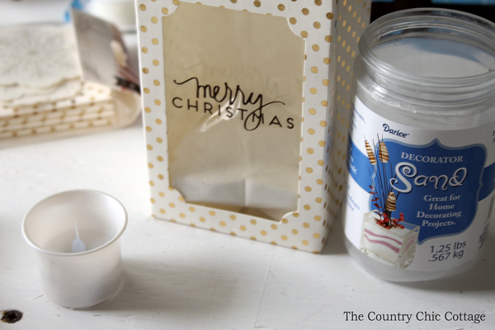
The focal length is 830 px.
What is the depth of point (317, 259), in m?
0.415
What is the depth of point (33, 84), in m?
0.493
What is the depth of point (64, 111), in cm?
49.4
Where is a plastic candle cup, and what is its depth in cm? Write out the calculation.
Position in the image: (70, 233)
Opposite edges: (71, 190), (85, 307)
Apparent span = √((85 − 71)² + (307 − 190)²) = 118 px
True span ≈ 5.5 cm
Depth = focal length × true span ÷ apparent span = 830 × 5.5 ÷ 118 = 38.7 cm
